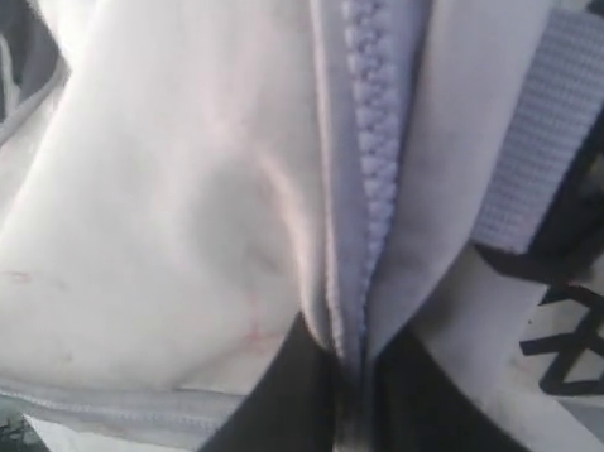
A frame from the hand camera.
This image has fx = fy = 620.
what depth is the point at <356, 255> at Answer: Around 0.095 m
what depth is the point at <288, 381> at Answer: Around 0.091 m
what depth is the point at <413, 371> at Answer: Around 0.090 m
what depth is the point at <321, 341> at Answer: Around 0.101 m
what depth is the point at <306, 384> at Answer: Around 0.090 m
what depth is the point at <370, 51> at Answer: Around 0.088 m
